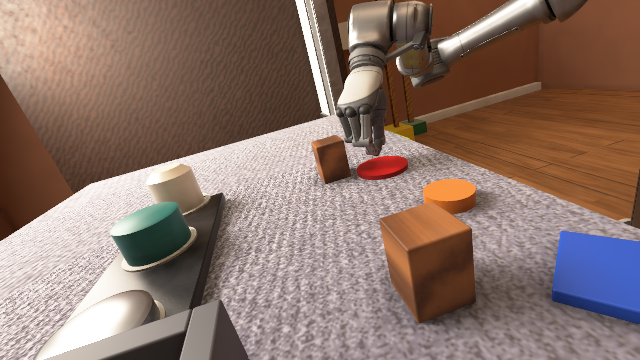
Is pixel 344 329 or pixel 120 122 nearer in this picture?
pixel 344 329

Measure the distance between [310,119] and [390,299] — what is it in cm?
237.3

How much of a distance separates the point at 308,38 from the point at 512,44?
2.780 metres

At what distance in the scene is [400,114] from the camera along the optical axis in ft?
11.452

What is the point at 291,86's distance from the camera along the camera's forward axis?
241.7 centimetres

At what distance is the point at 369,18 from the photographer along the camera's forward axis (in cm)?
49.8

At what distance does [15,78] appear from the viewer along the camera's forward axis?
202.6 centimetres

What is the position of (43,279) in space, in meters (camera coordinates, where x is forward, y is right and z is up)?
(0.445, -0.420, -0.151)

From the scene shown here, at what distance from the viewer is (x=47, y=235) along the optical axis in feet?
2.072

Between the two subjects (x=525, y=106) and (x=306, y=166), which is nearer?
(x=306, y=166)

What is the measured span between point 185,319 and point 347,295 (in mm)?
138

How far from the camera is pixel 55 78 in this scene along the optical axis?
207.2cm

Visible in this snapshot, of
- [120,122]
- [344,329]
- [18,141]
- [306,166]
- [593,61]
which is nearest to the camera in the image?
[344,329]

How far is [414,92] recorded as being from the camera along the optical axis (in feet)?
11.283

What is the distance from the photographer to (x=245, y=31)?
2.222 metres

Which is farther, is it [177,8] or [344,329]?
[177,8]

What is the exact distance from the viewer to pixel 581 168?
176.3cm

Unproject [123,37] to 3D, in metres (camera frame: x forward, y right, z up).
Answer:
(2.078, -1.393, 1.010)

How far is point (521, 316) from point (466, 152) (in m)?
2.444

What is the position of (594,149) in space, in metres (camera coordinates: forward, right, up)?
(1.935, 1.812, 0.201)

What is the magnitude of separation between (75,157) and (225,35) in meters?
1.487

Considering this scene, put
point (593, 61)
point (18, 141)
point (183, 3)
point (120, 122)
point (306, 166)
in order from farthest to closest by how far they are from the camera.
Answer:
point (593, 61) → point (18, 141) → point (120, 122) → point (183, 3) → point (306, 166)

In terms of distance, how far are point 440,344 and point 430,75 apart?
2.328 ft
